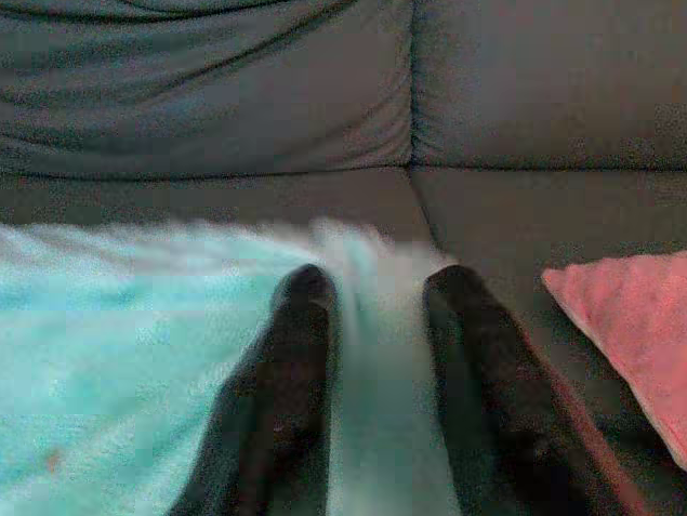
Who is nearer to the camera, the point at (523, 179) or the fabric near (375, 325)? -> Should be the fabric near (375, 325).
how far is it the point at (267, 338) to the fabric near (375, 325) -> Somewhere around 3.7 cm.
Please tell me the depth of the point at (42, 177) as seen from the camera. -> The camera is 38.9 cm from the point at (42, 177).
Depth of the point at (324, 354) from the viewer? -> The depth is 6.9 cm.
